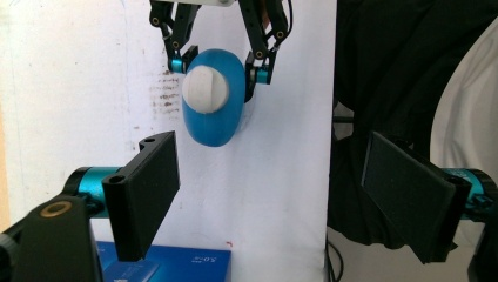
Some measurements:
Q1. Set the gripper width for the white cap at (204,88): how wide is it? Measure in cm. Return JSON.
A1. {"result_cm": 3.3}

